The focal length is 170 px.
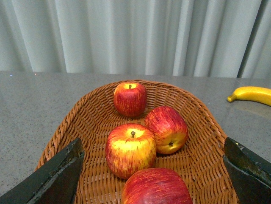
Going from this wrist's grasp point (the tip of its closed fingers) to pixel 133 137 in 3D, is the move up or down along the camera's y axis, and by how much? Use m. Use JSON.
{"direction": "down", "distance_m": 0.022}

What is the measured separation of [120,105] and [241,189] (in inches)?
10.51

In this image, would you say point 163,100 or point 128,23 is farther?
point 128,23

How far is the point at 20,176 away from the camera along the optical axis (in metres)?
0.250

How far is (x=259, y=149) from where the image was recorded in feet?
1.011

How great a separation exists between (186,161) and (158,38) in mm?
444

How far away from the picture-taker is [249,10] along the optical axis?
514mm

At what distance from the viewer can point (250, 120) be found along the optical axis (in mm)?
388

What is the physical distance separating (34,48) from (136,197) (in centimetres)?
63.8

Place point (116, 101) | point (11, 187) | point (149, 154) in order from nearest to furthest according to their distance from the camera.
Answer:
point (149, 154) < point (11, 187) < point (116, 101)

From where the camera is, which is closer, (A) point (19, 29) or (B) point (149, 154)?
(B) point (149, 154)

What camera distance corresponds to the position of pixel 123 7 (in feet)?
1.790

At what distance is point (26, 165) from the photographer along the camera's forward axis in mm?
267

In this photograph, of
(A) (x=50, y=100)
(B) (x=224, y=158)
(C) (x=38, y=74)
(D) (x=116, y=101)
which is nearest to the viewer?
(B) (x=224, y=158)

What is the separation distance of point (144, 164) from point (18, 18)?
24.53 inches

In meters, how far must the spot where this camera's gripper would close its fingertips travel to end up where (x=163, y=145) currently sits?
0.165

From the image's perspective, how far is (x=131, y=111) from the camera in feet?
1.096

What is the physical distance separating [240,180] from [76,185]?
0.084 m

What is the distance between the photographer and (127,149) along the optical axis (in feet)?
0.675

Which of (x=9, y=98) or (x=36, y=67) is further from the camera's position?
(x=36, y=67)

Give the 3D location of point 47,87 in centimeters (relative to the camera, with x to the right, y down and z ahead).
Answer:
(-27.6, -5.5, 52.8)

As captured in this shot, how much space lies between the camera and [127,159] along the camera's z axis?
20.4 cm

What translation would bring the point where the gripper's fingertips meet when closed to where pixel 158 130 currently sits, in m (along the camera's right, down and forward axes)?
(0.026, 0.018, 0.152)

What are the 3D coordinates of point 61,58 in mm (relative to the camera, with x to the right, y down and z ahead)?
(-281, -177, 643)

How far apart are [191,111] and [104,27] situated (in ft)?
1.396

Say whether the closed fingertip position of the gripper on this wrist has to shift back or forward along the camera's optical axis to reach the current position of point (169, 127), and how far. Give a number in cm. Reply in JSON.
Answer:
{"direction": "forward", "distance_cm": 14.8}

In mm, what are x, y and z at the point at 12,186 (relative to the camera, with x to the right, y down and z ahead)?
(-174, 115, 237)
